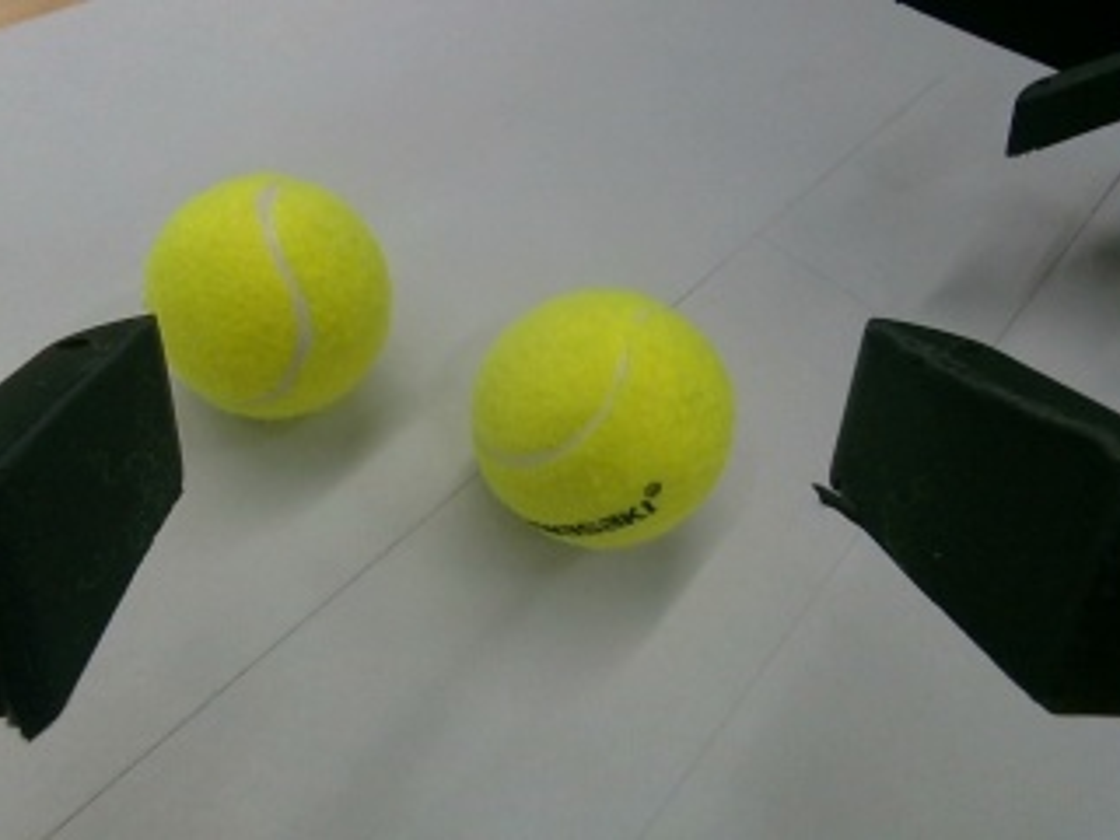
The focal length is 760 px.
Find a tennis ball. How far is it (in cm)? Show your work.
Pixel: (600, 386)
Endpoints: (474, 420), (729, 420)
Size in pixels = 729 - 474 = 255 px
Physical size: about 6.1 cm
Distance from the camera = focal length * physical size / size in pixels = 760 * 6.1 / 255 = 18.2 cm
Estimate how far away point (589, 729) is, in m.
0.185
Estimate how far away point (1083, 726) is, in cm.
19.9
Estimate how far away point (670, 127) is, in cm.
34.2
